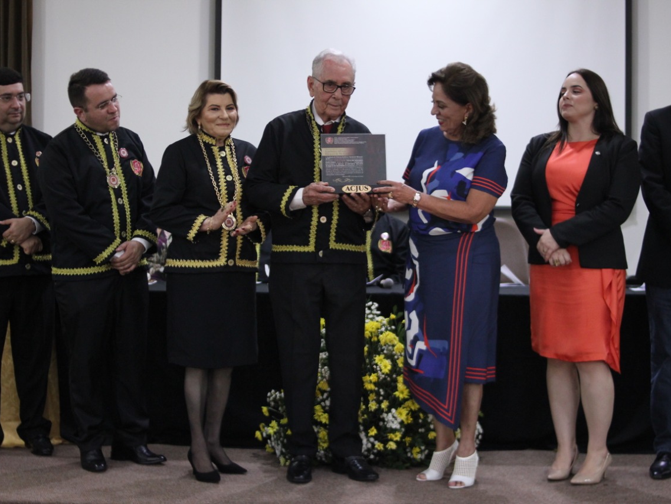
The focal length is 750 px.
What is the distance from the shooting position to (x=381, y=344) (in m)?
3.51

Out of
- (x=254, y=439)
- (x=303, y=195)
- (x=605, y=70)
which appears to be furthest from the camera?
(x=605, y=70)

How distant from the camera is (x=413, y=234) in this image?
310cm

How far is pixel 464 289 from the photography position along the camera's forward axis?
115 inches

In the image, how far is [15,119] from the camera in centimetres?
352

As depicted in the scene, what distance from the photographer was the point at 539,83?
559 centimetres

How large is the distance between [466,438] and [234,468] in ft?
3.25

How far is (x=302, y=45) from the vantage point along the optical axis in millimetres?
5665

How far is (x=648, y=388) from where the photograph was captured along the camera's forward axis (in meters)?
3.74

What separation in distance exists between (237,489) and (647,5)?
4588 millimetres

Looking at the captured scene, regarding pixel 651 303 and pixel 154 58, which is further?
pixel 154 58

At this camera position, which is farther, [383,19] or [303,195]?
[383,19]

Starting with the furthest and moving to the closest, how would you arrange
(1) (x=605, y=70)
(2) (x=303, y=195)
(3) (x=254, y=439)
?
(1) (x=605, y=70) → (3) (x=254, y=439) → (2) (x=303, y=195)

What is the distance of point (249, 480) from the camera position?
10.2 feet

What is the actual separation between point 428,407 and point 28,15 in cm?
451

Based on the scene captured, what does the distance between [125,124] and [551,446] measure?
393cm

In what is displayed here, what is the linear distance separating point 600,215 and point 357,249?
97 centimetres

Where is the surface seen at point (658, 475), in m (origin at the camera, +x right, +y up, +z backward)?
(1.37, -0.95, -3.19)

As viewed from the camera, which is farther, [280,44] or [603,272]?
[280,44]

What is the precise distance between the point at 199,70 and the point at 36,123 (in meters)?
1.37

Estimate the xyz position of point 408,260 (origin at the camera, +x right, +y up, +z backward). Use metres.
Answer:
(0.31, -0.03, -3.14)

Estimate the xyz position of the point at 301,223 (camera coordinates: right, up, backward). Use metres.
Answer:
(-0.14, 0.11, -3.01)

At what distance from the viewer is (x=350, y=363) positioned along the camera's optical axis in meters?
3.06
